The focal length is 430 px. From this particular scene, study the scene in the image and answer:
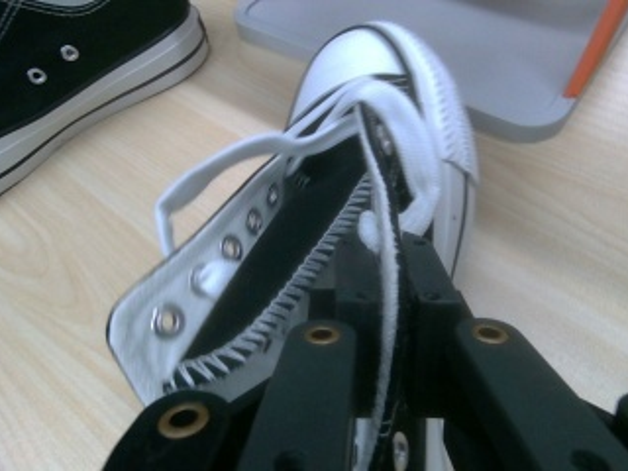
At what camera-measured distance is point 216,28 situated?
328mm

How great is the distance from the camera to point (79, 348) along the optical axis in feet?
0.665

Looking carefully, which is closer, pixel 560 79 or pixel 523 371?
pixel 523 371

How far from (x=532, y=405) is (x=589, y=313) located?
0.468 feet

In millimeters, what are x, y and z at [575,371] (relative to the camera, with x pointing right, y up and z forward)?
(101, -53, 157)

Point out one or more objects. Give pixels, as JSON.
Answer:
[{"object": "shoe", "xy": [238, 244]}, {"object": "white lace", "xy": [218, 167]}]

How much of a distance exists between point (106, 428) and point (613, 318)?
0.212 meters

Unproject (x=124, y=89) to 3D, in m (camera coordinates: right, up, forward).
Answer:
(-0.119, 0.093, 0.276)

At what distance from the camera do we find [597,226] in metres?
0.185

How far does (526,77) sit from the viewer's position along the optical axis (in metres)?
0.228

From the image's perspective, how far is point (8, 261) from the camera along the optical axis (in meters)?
0.238

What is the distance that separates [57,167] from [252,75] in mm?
135

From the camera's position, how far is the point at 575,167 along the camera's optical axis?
0.203 metres

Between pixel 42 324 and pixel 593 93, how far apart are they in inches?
12.22

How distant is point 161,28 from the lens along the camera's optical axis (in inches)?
10.52

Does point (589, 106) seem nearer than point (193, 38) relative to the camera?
Yes

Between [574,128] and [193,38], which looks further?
[193,38]

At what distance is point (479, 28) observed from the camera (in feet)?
0.846
